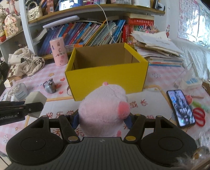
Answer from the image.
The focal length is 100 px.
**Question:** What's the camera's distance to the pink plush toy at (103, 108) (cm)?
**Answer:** about 10.3 cm

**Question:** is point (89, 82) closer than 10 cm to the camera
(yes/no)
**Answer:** no

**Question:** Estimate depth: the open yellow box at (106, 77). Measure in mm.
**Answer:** about 274 mm

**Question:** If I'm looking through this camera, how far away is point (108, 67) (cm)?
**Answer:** about 25.4 cm

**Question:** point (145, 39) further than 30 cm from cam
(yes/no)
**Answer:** yes

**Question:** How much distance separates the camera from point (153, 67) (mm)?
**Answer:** about 460 mm

